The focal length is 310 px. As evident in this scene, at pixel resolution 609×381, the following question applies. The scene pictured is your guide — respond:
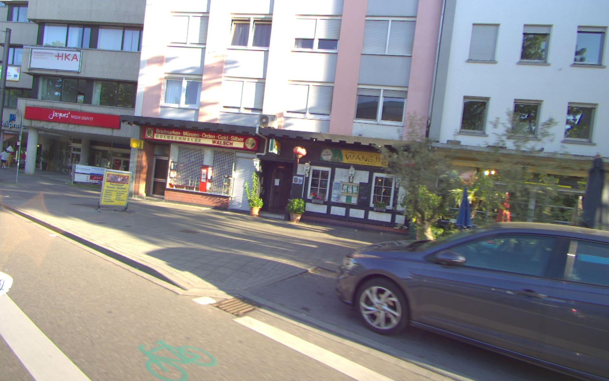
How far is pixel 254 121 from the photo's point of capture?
1493 cm

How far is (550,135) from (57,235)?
31.3 ft

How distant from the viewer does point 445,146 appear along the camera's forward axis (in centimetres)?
1211

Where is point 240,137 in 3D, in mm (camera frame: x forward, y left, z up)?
(14808, 3089, 2778)

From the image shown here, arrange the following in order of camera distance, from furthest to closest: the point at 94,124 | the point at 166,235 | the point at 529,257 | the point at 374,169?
the point at 94,124 > the point at 374,169 > the point at 166,235 > the point at 529,257

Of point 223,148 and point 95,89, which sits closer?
point 223,148

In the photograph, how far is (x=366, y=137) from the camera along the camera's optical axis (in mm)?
13959

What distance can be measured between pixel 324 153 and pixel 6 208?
36.9 ft

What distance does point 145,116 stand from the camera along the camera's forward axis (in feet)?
52.2

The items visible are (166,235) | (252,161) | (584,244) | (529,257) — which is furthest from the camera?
(252,161)

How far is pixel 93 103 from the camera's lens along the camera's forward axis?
23815mm

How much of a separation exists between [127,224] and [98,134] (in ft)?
58.1

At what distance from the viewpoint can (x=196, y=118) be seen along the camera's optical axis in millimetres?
15466

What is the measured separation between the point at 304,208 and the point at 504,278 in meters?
11.5

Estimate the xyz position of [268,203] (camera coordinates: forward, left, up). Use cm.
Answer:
(1577, 188, -19)

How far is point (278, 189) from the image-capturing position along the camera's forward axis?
15.6 meters

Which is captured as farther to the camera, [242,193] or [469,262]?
[242,193]

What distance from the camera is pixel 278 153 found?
14.3m

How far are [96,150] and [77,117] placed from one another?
8.27 metres

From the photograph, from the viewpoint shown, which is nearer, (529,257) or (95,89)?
(529,257)

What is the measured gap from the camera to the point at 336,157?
46.3 ft

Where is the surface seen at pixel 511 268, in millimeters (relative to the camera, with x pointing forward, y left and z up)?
(3021, -1980, -640)

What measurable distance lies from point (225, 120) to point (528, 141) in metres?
13.0
